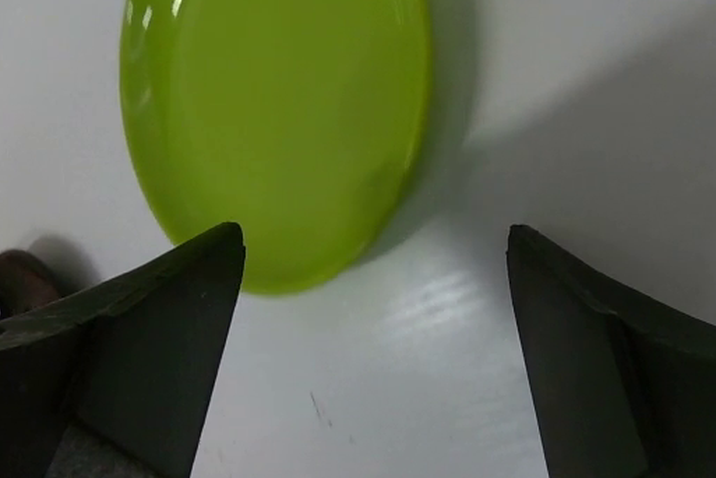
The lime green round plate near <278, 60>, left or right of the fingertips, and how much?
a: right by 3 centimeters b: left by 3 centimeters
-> b
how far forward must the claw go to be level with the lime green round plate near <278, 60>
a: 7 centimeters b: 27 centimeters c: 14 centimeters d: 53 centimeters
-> a
